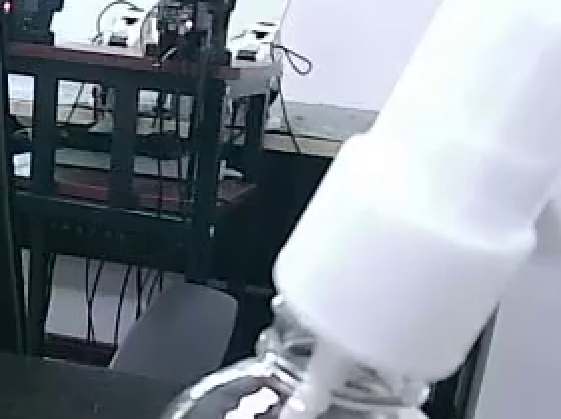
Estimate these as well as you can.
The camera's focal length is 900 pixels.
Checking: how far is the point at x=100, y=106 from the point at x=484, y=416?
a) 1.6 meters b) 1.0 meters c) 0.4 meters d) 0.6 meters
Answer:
b
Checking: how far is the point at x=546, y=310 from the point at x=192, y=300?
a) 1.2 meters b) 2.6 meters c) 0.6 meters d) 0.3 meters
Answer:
a
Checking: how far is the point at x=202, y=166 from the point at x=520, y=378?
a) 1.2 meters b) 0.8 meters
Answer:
b
